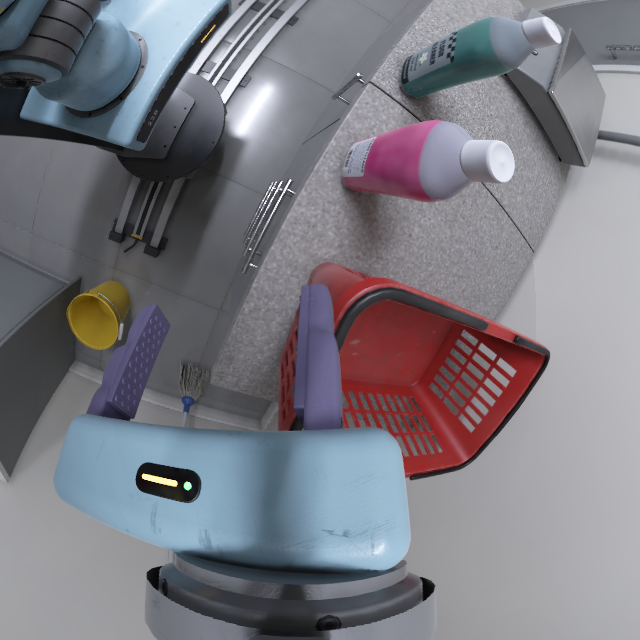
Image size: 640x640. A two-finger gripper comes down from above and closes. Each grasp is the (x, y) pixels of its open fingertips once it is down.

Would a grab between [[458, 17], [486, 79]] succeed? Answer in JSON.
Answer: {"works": false, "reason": "slips"}

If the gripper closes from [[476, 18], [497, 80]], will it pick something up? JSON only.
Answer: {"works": true}

